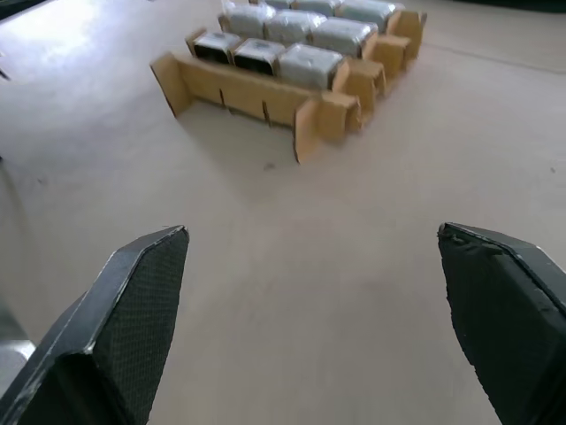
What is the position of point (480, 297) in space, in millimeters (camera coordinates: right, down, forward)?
(46, 19, 78)

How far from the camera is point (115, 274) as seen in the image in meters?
0.068

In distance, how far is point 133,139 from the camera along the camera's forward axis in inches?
12.47

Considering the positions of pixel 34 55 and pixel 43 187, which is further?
pixel 34 55

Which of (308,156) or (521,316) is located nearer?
(521,316)

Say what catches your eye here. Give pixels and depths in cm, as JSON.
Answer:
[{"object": "cameras", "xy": [309, 65], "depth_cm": 25.5}, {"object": "tray", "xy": [266, 93], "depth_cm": 26.6}]

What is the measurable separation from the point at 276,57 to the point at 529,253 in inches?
9.63

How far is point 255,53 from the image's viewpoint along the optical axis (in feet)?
0.906

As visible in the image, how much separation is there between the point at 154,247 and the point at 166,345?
2.4cm

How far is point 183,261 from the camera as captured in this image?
99 mm

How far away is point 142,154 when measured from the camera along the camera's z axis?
300 millimetres

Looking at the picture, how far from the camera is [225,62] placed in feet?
0.964

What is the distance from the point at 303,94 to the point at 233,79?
0.207ft

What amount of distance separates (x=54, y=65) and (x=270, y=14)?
11.93 inches

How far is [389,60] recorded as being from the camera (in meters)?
0.279

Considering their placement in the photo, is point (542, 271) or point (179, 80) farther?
point (179, 80)

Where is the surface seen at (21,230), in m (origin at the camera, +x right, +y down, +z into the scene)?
(-0.192, 0.014, 0.258)

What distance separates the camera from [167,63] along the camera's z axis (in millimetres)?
299
